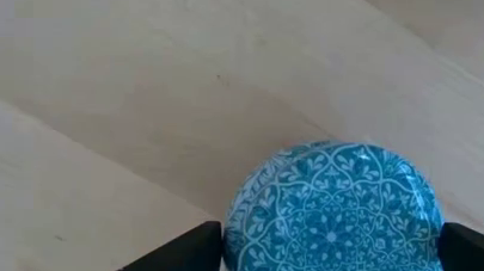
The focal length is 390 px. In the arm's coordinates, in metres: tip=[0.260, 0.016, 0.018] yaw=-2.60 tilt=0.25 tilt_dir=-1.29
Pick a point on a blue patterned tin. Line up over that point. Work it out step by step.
Blue patterned tin: pixel (334, 253)
Spot straight below the gripper: (336, 239)
Gap right in the picture ≈ -0.004 m
Gap up in the picture ≈ 0.000 m
Picture right, in the arm's axes = (cos(yaw), sin(yaw)) = (cos(-2.60), sin(-2.60)) = (-0.857, -0.516)
Picture up, in the arm's axes = (-sin(yaw), cos(yaw)) = (0.516, -0.857)
Move = gap right × picture right + gap up × picture up = -0.004 × (-0.857, -0.516) + 0.000 × (0.516, -0.857) = (0.003, 0.002) m
Target = tip + move = (0.260, 0.016) + (0.003, 0.002) = (0.263, 0.018) m
Distance to move = √(0.003² + 0.002²) = 0.004 m
Lined up already (within 0.02 m)? 0.004 < 0.02, so yes
